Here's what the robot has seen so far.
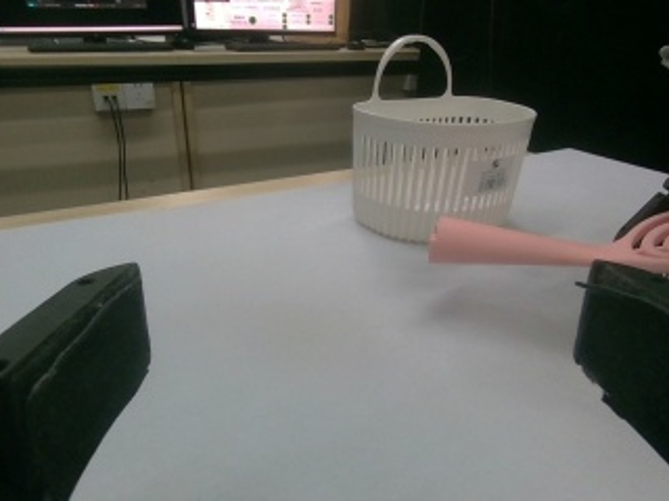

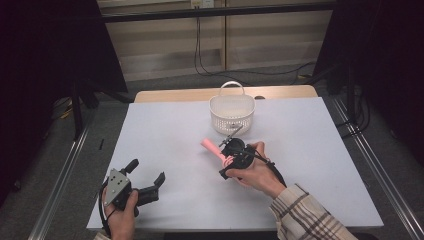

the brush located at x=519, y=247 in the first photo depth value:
26.1 cm
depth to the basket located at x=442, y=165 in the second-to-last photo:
34.4 cm
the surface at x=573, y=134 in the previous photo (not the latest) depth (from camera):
119.0 cm
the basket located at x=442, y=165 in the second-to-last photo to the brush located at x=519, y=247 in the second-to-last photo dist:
10.6 cm
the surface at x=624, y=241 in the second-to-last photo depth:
26.1 cm
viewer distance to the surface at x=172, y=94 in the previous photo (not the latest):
136.8 cm
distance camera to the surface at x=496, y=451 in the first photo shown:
19.9 cm
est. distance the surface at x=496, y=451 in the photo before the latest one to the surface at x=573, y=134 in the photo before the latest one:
119.7 cm
